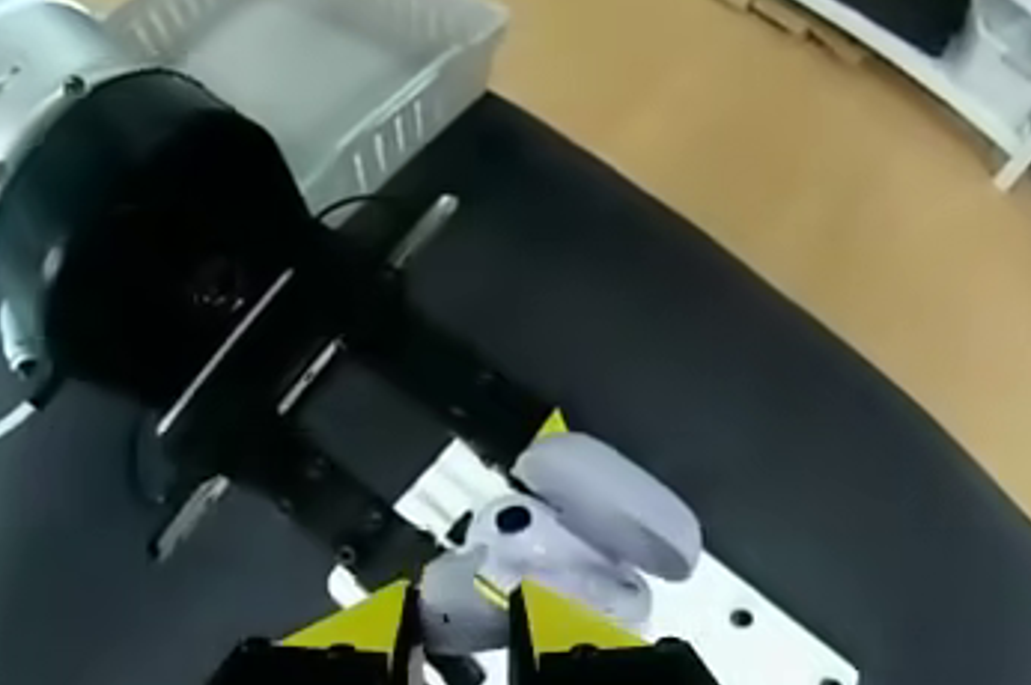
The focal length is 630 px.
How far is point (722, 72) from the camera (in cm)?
147.0
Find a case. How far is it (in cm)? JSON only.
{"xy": [597, 507], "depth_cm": 13.6}
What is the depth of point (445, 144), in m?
0.458
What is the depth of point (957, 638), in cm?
31.2
